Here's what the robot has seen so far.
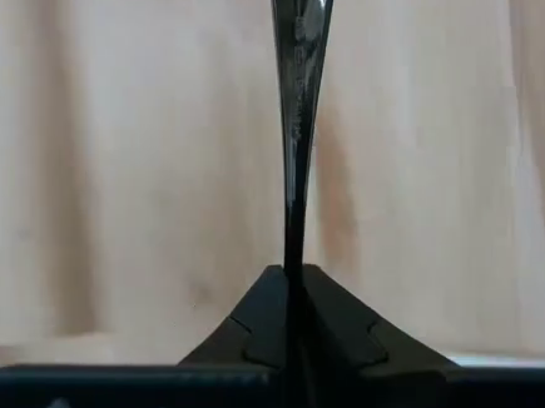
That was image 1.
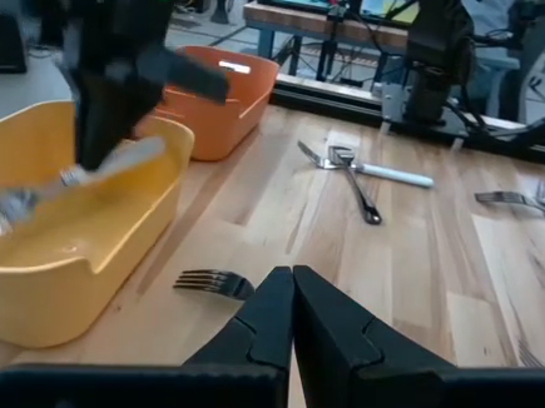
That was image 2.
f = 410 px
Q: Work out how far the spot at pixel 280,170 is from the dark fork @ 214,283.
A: 0.204 metres
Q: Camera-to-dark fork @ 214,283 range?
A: 0.307 metres
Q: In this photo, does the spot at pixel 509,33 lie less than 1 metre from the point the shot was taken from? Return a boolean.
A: false
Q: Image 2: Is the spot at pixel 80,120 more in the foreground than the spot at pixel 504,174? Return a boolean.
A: true
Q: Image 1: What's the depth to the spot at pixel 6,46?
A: 0.153 metres
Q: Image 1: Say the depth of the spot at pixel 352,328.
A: 0.070 metres
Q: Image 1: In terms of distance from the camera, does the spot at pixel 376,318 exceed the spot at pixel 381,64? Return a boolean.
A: false
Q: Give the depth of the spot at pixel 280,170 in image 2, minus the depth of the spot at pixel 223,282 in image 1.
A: 0.312 metres
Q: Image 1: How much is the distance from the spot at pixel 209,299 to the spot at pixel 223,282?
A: 0.009 metres
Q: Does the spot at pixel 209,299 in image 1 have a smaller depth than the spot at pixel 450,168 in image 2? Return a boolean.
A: true
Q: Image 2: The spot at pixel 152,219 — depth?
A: 0.299 metres
